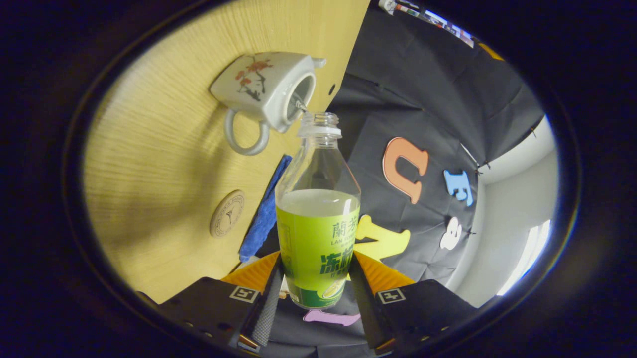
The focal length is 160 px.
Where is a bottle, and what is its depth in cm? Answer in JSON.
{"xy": [317, 190], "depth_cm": 9.3}
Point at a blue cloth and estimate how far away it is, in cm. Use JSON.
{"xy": [264, 222], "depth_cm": 42.7}
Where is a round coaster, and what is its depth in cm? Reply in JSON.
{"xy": [226, 215], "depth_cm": 22.5}
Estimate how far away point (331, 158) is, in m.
0.101
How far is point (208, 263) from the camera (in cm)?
22.1
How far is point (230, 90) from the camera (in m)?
0.079
